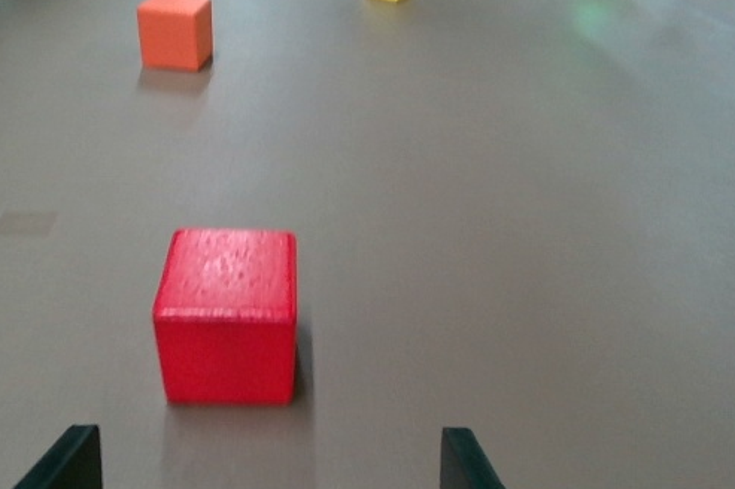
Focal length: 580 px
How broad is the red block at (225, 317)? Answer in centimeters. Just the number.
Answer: 4.9
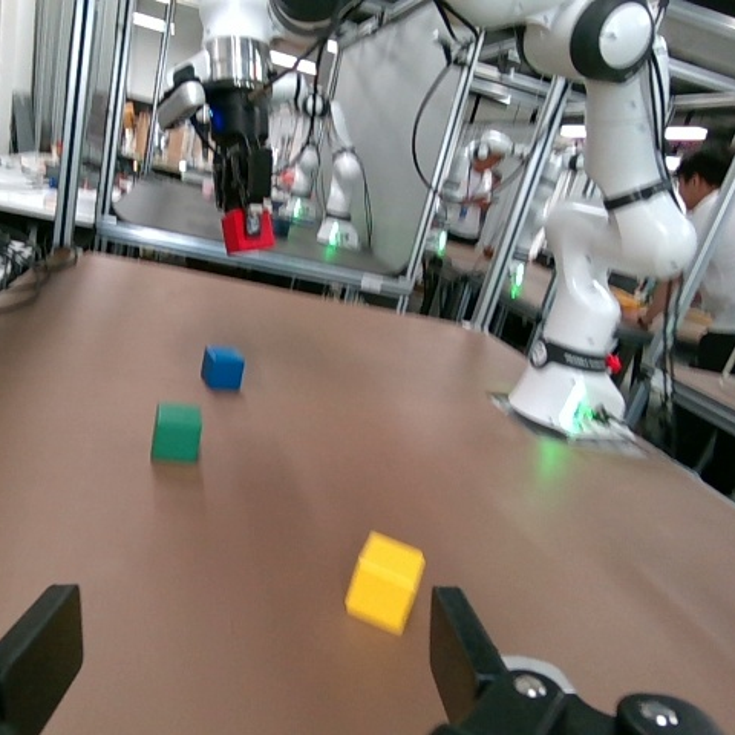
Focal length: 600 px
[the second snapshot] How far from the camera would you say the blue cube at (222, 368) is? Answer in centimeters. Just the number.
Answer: 89.1
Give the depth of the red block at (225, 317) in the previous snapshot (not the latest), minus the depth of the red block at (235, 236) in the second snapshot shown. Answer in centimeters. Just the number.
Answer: -51.0
